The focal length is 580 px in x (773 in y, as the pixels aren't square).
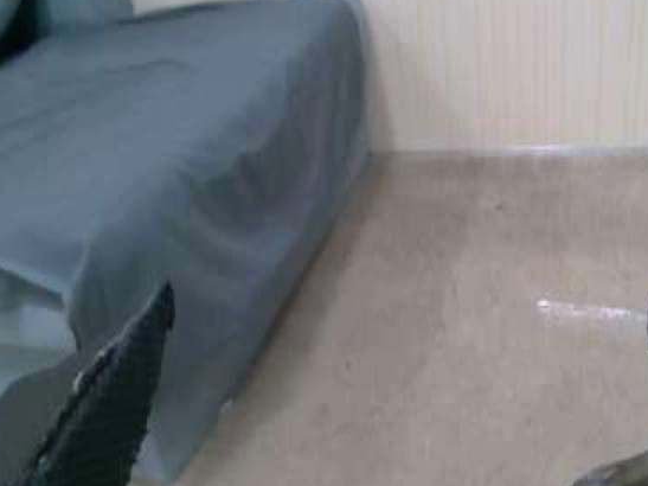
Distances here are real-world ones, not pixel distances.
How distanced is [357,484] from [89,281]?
33.0cm

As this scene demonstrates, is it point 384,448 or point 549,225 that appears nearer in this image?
point 384,448

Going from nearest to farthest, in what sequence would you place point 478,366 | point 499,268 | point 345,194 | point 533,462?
point 533,462, point 478,366, point 499,268, point 345,194

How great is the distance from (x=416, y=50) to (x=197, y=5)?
1.454 ft

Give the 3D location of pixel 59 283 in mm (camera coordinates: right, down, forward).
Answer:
(-228, 27, 519)

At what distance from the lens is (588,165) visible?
1.090 metres

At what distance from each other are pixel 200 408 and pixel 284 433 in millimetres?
115

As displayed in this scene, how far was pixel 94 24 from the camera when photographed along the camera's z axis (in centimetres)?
127.8

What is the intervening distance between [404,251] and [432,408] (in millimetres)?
314

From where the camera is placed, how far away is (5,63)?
1184mm

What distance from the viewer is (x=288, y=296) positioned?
0.971m

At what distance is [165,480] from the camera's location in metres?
0.704

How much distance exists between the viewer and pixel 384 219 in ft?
3.567

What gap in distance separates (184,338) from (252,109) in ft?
0.822

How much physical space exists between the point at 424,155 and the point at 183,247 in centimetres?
74.2

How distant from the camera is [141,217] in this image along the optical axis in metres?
0.583

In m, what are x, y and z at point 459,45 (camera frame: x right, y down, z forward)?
(0.267, -0.290, 1.150)

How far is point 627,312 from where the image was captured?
769mm

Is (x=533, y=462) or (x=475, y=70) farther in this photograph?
(x=475, y=70)

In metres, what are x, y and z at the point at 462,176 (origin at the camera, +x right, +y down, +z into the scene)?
(0.277, -0.099, 1.155)

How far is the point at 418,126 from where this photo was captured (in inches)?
49.41

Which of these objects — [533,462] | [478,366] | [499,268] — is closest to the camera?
[533,462]
